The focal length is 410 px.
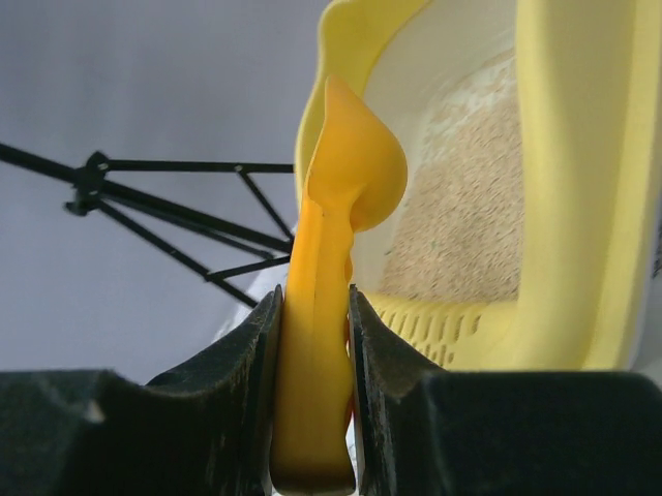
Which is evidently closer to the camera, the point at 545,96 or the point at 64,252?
the point at 545,96

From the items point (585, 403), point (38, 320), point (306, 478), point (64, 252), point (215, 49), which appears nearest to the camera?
point (585, 403)

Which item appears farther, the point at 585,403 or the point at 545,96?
the point at 545,96

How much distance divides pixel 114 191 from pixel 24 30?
0.628ft

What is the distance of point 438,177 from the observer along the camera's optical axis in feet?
1.356

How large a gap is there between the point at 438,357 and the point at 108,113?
49.6cm

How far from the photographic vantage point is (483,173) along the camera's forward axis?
1.190 feet

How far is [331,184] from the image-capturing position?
173 mm

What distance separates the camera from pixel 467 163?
1.262 ft

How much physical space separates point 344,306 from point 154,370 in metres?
0.895

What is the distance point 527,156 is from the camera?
0.616 ft

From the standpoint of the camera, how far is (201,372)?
0.266ft

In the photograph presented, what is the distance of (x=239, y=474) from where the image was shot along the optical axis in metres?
0.074

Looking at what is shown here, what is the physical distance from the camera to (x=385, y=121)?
0.445 m

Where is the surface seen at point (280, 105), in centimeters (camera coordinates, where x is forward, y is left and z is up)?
(54.0, 7.0, 19.2)

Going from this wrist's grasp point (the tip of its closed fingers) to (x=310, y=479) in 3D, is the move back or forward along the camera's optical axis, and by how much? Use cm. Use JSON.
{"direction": "back", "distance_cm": 4.5}

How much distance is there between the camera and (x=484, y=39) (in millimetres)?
389

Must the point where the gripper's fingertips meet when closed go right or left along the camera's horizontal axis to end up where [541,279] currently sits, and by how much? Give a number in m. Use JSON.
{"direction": "right", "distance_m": 0.101}

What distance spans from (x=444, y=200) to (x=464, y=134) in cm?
7.1

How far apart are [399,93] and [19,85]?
43.7 centimetres

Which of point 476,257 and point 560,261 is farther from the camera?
point 476,257

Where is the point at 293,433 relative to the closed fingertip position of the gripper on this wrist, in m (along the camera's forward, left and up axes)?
(-0.041, 0.005, -0.029)

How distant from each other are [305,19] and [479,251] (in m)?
0.342

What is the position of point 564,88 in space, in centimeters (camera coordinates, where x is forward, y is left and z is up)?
(18.0, -10.4, 7.3)

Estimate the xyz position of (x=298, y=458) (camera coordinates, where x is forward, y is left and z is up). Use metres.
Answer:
(0.105, 0.009, -0.054)

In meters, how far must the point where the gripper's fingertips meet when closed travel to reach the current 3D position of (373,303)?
0.170

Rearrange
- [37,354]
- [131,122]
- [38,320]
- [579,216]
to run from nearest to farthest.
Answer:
[579,216] < [131,122] < [38,320] < [37,354]
